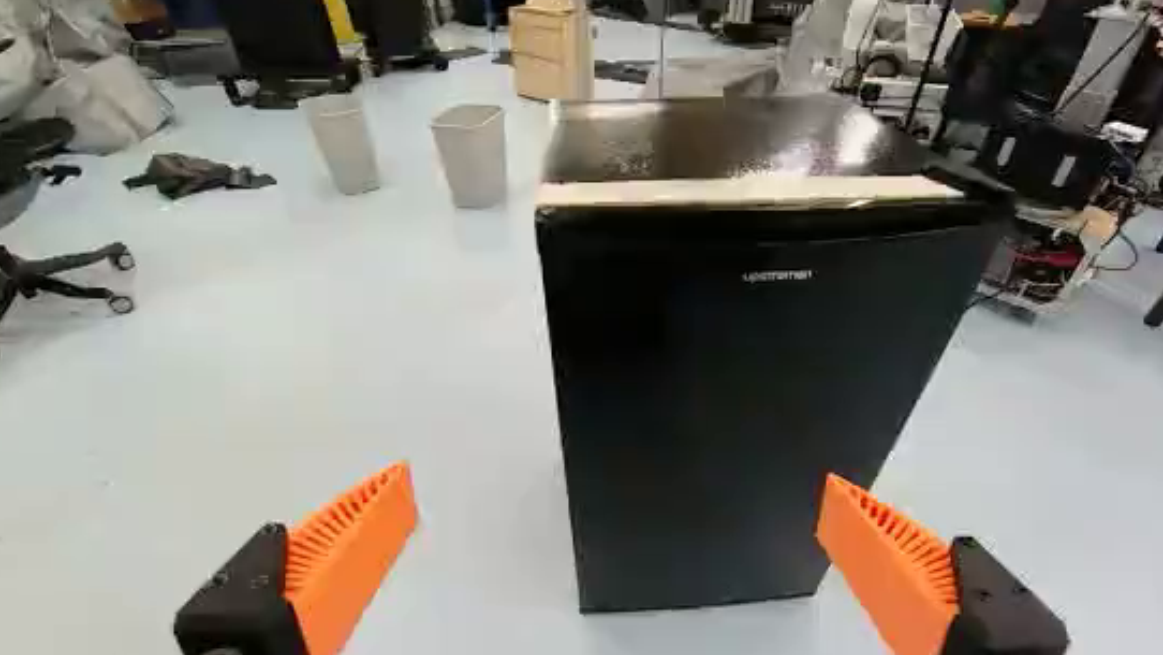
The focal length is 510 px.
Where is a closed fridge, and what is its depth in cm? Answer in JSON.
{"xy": [745, 368], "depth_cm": 59.1}
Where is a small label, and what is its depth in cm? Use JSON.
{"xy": [777, 278], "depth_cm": 51.4}
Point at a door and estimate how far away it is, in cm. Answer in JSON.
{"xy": [709, 477], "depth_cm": 72.3}
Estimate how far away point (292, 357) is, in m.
1.513
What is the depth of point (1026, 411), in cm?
138.8
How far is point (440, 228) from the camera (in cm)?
214.6
